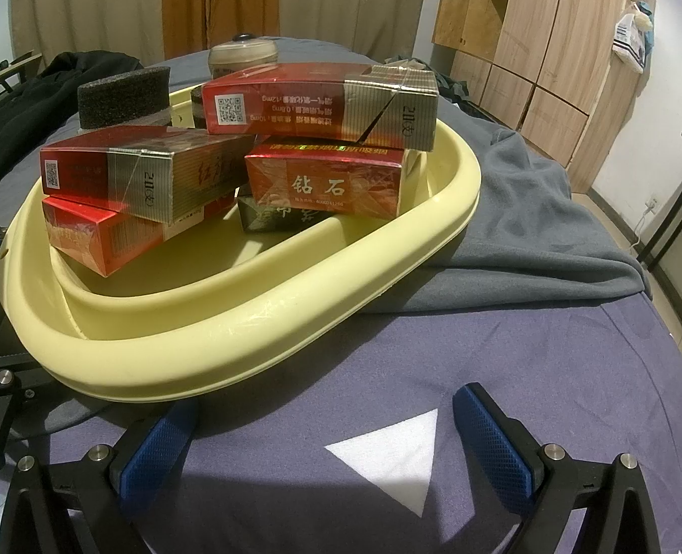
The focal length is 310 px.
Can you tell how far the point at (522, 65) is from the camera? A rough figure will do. 119 cm.
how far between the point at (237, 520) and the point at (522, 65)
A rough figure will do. 199 cm.
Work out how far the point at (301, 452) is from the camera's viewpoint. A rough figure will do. 9 cm.
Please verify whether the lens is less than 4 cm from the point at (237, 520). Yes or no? No.
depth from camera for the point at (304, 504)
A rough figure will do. 8 cm.
